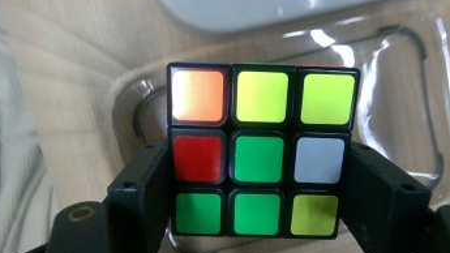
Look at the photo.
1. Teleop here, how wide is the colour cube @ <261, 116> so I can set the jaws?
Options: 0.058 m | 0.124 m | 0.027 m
0.058 m
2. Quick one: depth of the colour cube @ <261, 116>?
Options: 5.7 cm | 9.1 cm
9.1 cm
